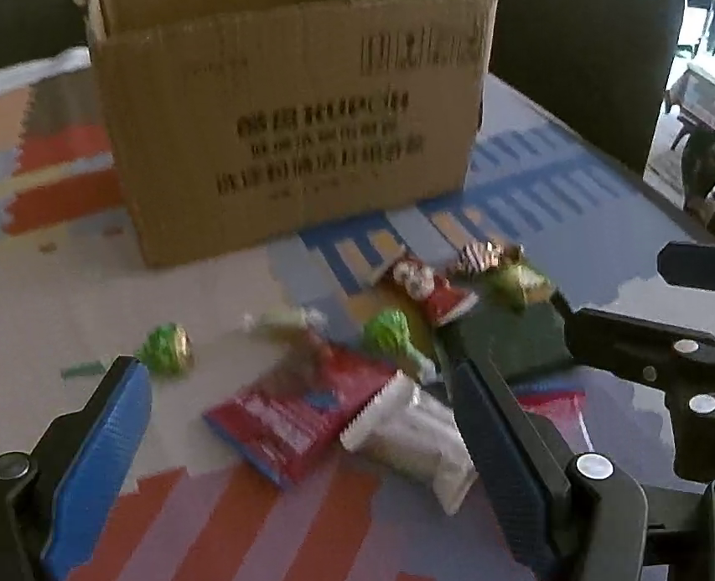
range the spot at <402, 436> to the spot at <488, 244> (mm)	144
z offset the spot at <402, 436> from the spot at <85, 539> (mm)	145
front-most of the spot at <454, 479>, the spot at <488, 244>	spot at <454, 479>
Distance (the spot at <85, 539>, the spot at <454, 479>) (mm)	161
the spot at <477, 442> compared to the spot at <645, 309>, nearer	spot at <477, 442>
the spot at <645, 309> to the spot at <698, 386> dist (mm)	225
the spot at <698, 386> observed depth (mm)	104
